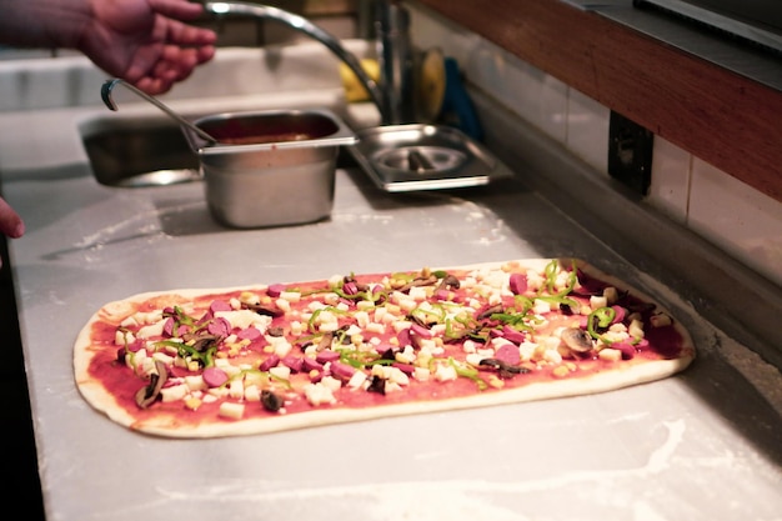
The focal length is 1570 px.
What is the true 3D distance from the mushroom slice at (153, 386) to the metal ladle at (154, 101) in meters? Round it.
0.4 meters
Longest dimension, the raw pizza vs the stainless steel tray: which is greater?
the raw pizza
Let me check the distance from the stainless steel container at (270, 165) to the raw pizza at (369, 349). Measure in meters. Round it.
0.3 meters
